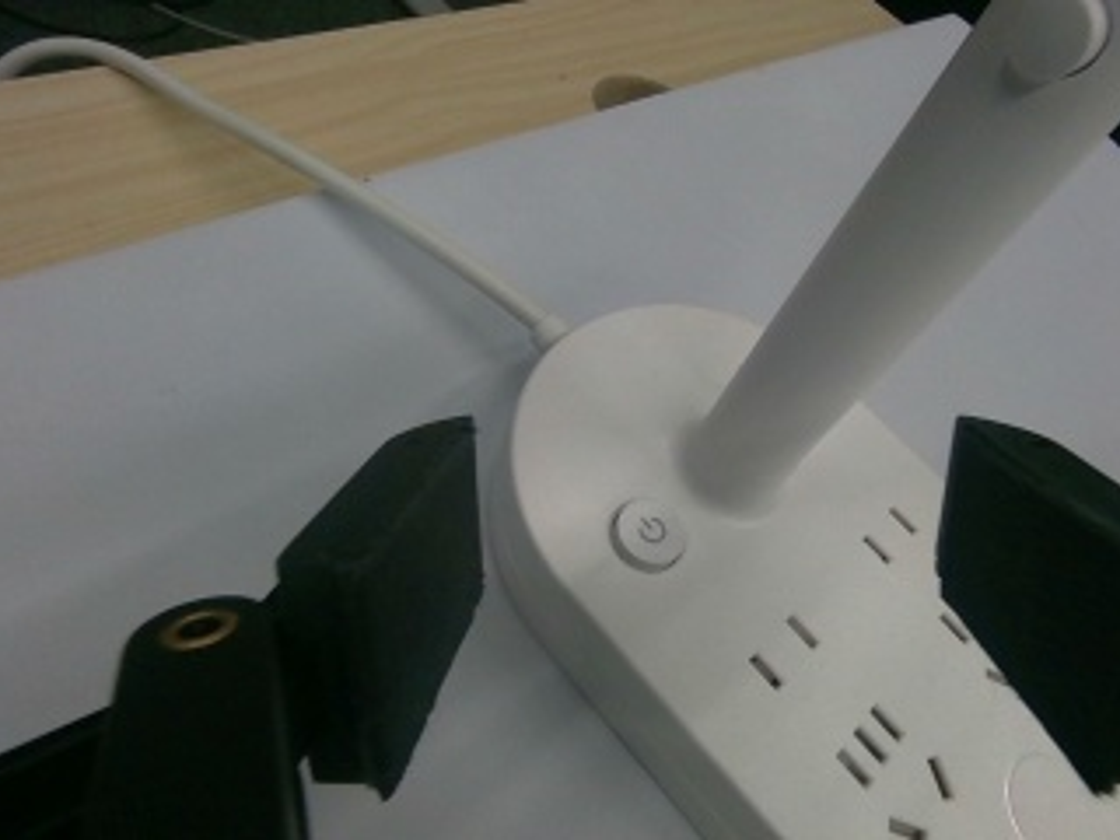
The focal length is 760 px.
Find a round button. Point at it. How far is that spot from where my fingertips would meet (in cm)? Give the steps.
Where the fingertips would meet: pixel (709, 471), depth ≈ 11.4 cm
Round button: pixel (645, 523), depth ≈ 15.9 cm
Forward = object depth - fingertip depth = 15.9 - 11.4 = 4.5 cm
Right of the fingertips ≈ -0.9 cm
Down from the fingertips ≈ 1.4 cm
Total distance = sqrt(forward^2 + right^2 + down^2) = sqrt(4.5^2 + (-0.9)^2 + 1.4^2) = 4.8 cm
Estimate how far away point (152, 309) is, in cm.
18.7
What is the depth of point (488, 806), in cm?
15.1
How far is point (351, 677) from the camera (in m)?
0.068
